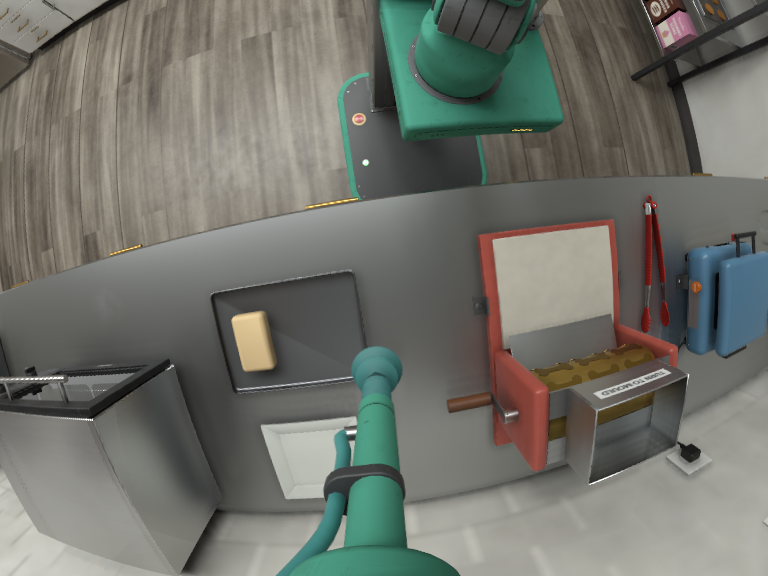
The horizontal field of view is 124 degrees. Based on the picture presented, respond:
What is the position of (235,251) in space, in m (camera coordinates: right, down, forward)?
(-0.256, -0.063, 0.573)

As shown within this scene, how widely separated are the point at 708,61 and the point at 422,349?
84.72 inches

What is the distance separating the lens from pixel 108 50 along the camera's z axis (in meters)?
1.28

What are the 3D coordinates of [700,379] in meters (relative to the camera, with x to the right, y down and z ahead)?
(0.820, 0.237, 0.639)

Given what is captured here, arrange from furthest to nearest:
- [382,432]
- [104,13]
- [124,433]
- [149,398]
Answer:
1. [104,13]
2. [149,398]
3. [124,433]
4. [382,432]

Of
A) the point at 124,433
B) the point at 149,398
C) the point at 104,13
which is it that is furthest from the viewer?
the point at 104,13

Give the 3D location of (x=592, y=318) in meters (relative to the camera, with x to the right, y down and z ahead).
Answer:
(0.384, 0.056, 0.574)

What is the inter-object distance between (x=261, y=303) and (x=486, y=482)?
574mm

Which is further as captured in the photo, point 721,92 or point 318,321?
point 721,92

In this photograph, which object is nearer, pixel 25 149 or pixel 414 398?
pixel 414 398

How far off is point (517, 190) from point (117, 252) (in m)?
0.90

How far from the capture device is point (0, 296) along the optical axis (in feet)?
1.85

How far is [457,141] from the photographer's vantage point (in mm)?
1170

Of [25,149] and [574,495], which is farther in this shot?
[25,149]

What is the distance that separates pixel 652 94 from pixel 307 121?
1.89m

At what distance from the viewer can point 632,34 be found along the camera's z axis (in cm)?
133.8

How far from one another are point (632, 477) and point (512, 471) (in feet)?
0.88

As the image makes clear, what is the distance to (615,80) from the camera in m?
1.38

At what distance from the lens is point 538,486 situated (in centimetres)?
60.9

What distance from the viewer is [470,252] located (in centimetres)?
58.3

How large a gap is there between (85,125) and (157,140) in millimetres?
602

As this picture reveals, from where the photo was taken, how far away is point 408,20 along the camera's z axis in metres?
0.52

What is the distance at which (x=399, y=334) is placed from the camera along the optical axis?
0.60 meters
